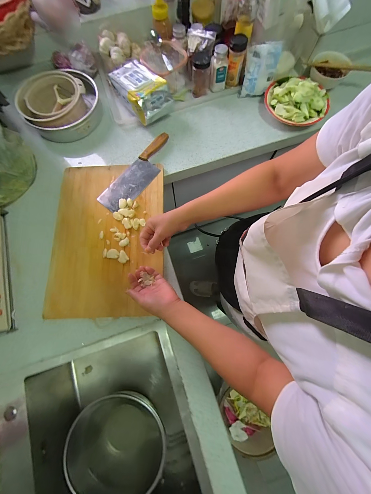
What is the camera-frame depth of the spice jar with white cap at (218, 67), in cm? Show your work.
Opposite edges: (220, 43), (218, 92)
Real size across the view ≈ 16.3 cm
Size in pixels = sqrt((220 - 218)^2 + (92 - 43)^2) = 49 px
Focal length ≈ 190 px
Depth = focal length * real size / size in pixels = 190 * 16.3 / 49 = 63.2 cm
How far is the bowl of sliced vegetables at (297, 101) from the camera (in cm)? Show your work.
Opposite edges: (264, 101), (329, 101)
Real size across the view ≈ 21.8 cm
Size in pixels = 329 - 264 = 65 px
Depth = focal length * real size / size in pixels = 190 * 21.8 / 65 = 63.7 cm
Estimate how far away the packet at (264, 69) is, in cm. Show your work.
Opposite edges: (265, 42), (257, 96)
Real size across the view ≈ 17.9 cm
Size in pixels = sqrt((265 - 257)^2 + (96 - 42)^2) = 55 px
Depth = focal length * real size / size in pixels = 190 * 17.9 / 55 = 61.8 cm
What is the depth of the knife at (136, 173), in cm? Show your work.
Opposite edges: (168, 135), (101, 204)
Real size across the view ≈ 30.4 cm
Size in pixels = sqrt((168 - 101)^2 + (204 - 135)^2) = 96 px
Depth = focal length * real size / size in pixels = 190 * 30.4 / 96 = 60.2 cm
